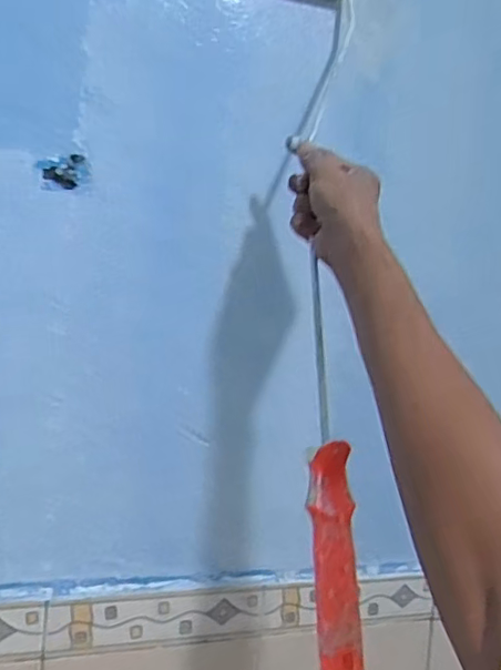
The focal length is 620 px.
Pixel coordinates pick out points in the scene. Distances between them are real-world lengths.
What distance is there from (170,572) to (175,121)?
40.9 centimetres

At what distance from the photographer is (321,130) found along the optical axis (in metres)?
0.587

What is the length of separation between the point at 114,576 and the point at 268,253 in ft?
1.072

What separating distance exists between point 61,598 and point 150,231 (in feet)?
1.074

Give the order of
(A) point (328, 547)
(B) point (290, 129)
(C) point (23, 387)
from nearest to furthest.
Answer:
(A) point (328, 547)
(C) point (23, 387)
(B) point (290, 129)

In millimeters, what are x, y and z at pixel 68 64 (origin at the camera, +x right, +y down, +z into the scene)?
(-153, -227, 519)

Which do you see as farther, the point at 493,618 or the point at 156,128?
the point at 156,128

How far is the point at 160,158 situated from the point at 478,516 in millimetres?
395

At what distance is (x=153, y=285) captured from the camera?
1.820 feet

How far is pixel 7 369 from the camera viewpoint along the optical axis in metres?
0.518

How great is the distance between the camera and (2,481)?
0.523m

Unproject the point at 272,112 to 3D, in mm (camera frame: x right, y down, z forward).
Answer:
(20, -209, 577)

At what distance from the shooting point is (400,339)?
381mm

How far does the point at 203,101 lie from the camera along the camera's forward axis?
21.91 inches

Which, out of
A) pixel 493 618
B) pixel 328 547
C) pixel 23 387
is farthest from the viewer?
pixel 23 387

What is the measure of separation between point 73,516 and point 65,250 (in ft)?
0.764

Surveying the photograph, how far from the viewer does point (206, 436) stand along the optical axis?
1.896 ft

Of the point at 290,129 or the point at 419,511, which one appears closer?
the point at 419,511

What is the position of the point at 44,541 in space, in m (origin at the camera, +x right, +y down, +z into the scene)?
(-0.179, 0.180, 0.539)

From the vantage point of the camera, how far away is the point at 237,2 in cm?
56.4

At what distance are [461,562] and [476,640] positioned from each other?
35 millimetres

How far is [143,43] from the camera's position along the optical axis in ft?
1.764
